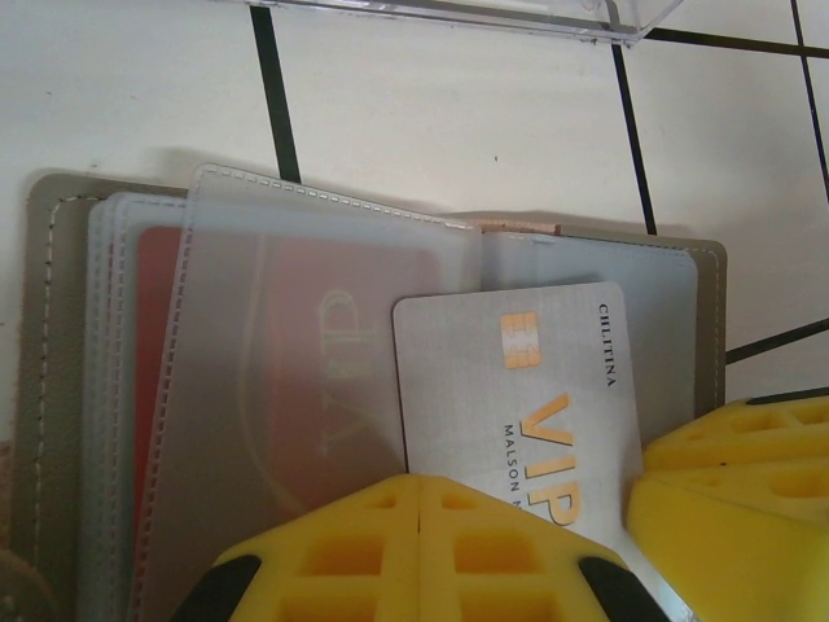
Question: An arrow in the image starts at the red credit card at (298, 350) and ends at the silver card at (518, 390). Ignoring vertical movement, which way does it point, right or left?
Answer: Right.

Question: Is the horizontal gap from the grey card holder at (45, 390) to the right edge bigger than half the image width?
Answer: Yes.

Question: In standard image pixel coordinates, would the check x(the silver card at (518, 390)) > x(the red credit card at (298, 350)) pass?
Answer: Yes.

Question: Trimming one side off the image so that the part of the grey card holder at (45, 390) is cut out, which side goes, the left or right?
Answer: Left.

